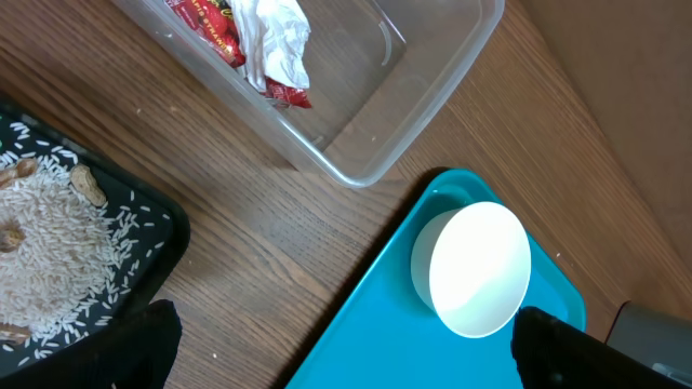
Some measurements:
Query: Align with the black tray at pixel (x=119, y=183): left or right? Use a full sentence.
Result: To center on the black tray at pixel (x=119, y=183), the arm must translate left.
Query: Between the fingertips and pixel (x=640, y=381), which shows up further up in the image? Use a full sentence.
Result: In the image, the fingertips appear further up.
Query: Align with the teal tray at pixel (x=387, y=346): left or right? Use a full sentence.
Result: To center on the teal tray at pixel (x=387, y=346), the arm must translate right.
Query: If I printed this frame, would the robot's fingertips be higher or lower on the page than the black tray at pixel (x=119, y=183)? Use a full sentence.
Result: In the frame, the robot's fingertips appear lower than the black tray at pixel (x=119, y=183).
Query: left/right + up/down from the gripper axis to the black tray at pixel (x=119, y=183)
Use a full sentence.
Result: The in-plane displacement from the gripper axis to the black tray at pixel (x=119, y=183) amounts to 14.8 cm left and 2.1 cm down.
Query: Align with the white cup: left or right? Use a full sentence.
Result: To center on the white cup, the arm must translate right.
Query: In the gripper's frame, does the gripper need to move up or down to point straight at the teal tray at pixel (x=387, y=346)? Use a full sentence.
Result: To aim directly at the teal tray at pixel (x=387, y=346), the end effector must shift, in its own frame, down.
